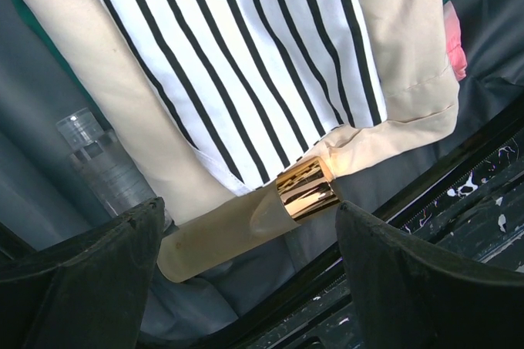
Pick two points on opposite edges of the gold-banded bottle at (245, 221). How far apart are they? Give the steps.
Actual size ≈ 4.3 cm
Edges: (233, 198), (258, 246)
Size in pixels = √((258 − 233)² + (246 − 198)²) = 54 px
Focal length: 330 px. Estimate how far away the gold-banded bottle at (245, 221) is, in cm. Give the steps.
Distance = focal length × actual size ÷ size in pixels = 330 × 4.3 ÷ 54 = 26.3 cm
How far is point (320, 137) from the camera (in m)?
0.248
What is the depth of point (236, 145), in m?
0.228
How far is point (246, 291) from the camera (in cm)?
27.2
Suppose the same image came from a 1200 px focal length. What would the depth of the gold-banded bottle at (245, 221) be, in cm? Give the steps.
Distance = focal length × actual size ÷ size in pixels = 1200 × 4.3 ÷ 54 = 95.6 cm
